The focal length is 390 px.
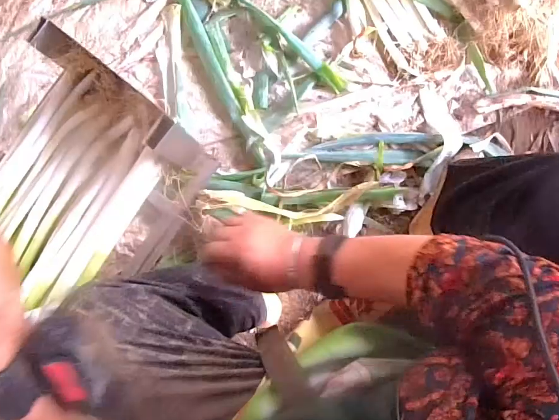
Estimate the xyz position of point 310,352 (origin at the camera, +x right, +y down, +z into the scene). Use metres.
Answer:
(0.027, 0.136, 0.354)

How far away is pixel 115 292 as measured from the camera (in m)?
0.334

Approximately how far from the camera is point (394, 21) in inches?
28.17

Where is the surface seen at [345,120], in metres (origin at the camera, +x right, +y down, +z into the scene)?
(0.124, -0.175, 0.731)

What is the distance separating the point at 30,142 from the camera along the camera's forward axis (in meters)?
0.495

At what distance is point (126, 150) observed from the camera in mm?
490

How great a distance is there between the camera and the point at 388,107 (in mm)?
728

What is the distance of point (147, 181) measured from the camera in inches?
19.78

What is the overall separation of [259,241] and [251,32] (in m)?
0.516

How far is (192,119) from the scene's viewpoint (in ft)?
2.439

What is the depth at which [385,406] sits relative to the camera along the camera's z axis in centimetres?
23.8

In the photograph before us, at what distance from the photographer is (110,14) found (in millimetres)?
758

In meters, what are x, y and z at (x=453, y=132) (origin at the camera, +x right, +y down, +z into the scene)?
(0.333, -0.159, 0.698)
